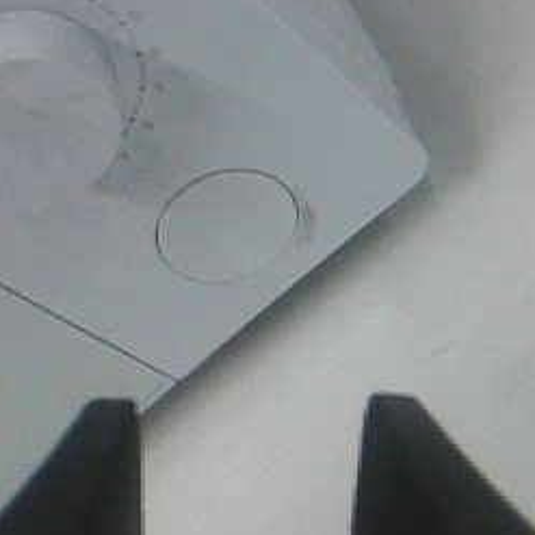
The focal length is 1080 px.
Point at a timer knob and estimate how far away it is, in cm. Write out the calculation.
Pixel: (27, 94)
Endpoints: (29, 11), (29, 189)
Span in the image = 189 − 11 = 178 px
Physical span ≈ 3.6 cm
Depth = focal length × physical span ÷ span in the image = 1080 × 3.6 ÷ 178 = 21.8 cm
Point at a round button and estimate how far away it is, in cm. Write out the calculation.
Pixel: (228, 226)
Endpoints: (159, 226), (297, 226)
Span in the image = 297 − 159 = 138 px
Physical span ≈ 3.5 cm
Depth = focal length × physical span ÷ span in the image = 1080 × 3.5 ÷ 138 = 27.4 cm
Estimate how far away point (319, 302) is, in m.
0.30
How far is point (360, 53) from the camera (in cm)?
28.4
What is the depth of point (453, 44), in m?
0.31
